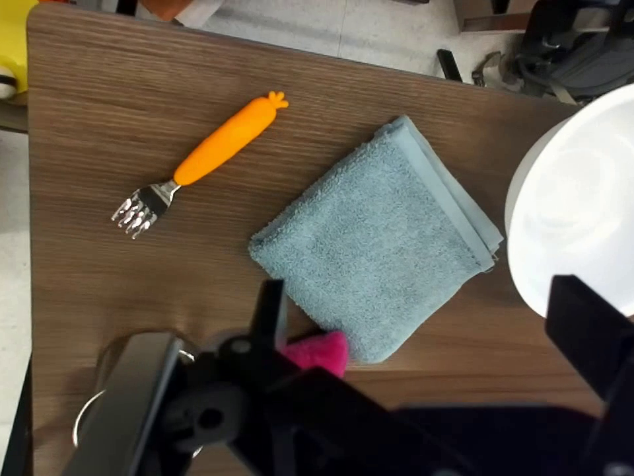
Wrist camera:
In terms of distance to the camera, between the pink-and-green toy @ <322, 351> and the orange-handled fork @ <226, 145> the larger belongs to the pink-and-green toy.
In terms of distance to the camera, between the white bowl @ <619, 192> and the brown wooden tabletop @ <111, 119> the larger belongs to the white bowl.
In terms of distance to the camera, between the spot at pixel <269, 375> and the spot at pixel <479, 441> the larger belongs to the spot at pixel <269, 375>.
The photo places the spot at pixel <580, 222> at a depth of 46cm.
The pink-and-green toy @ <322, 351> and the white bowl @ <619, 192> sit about 31cm from each other.
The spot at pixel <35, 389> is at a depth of 42cm.
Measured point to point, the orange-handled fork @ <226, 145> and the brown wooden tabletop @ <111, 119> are 8cm apart.
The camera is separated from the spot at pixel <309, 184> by 40cm.
